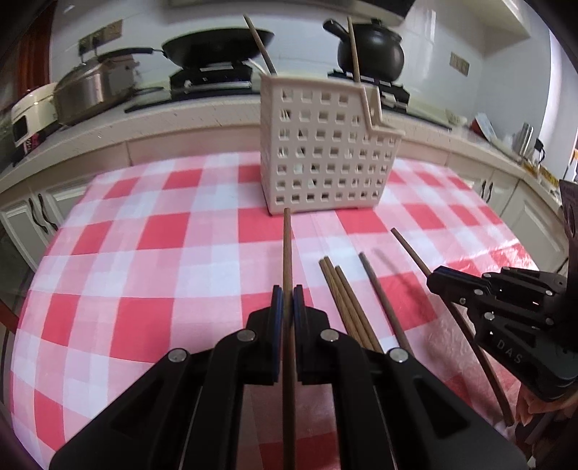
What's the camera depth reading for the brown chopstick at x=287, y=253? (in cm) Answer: ~15.1 cm
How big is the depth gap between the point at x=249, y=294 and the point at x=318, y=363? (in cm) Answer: ~10.4 cm
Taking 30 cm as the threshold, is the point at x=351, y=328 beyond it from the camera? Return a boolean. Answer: false
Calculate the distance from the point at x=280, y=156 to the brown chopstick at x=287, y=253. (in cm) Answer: ~9.7 cm
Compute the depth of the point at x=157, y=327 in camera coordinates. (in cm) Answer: ~14.1 cm
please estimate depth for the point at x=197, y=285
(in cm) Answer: ~17.4 cm
